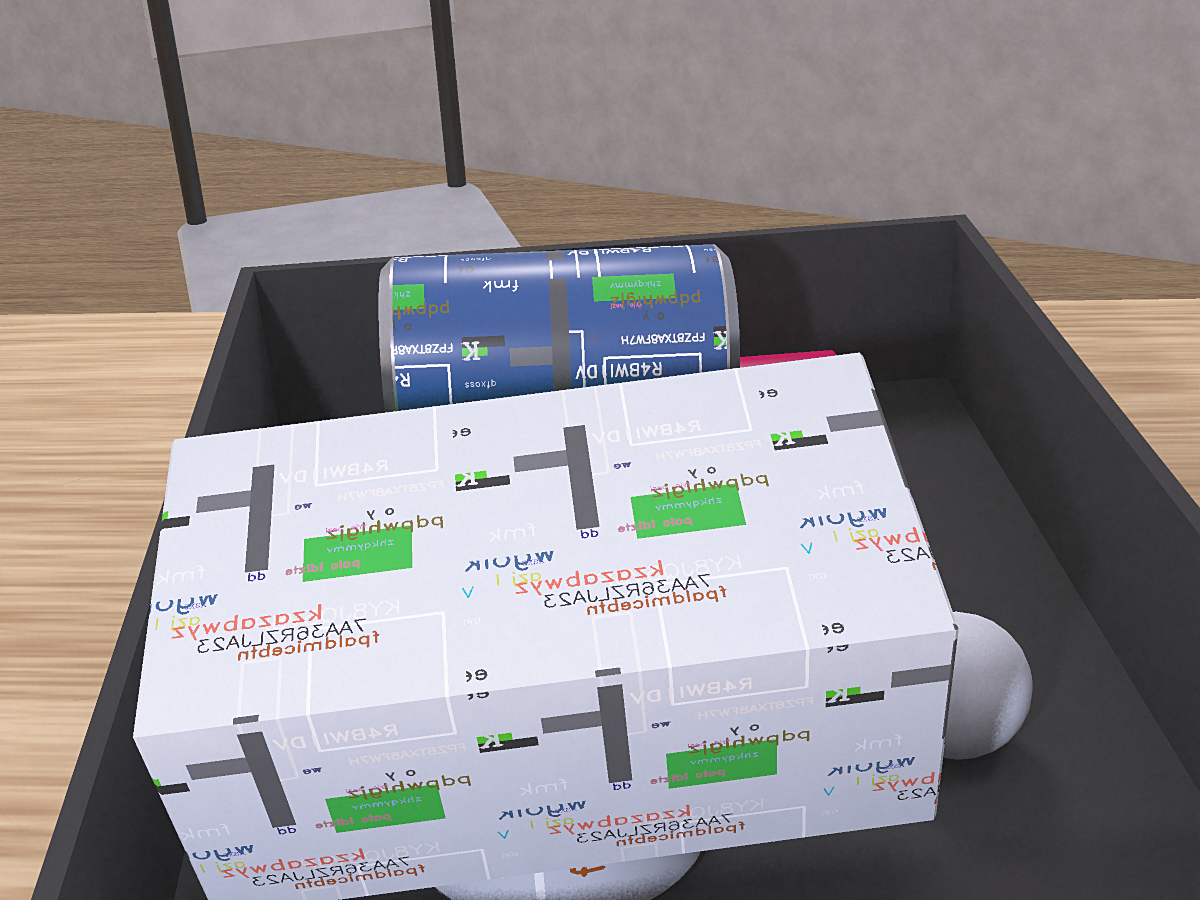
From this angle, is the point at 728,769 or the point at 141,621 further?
the point at 141,621

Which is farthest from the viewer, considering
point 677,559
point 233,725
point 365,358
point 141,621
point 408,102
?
point 408,102

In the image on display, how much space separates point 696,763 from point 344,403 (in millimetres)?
349

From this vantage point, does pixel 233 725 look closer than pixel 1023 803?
Yes

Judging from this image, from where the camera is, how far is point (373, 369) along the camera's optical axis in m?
0.67

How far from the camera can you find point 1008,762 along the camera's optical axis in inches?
18.51

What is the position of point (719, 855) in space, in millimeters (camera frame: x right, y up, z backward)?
(33, -112, -442)

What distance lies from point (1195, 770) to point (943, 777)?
7.1cm

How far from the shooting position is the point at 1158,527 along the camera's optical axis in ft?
1.54

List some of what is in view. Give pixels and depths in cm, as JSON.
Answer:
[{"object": "can", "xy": [551, 321], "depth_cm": 53.8}]

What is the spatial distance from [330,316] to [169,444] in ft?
0.30

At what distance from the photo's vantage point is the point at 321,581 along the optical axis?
0.37m

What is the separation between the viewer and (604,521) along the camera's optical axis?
1.242 feet

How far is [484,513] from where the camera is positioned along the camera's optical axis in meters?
0.38

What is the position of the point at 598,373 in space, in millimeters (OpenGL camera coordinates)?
(-1, 26, -541)

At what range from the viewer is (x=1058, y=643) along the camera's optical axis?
0.52 metres

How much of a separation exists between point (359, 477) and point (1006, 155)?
9.937ft

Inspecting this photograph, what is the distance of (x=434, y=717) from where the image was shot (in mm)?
349
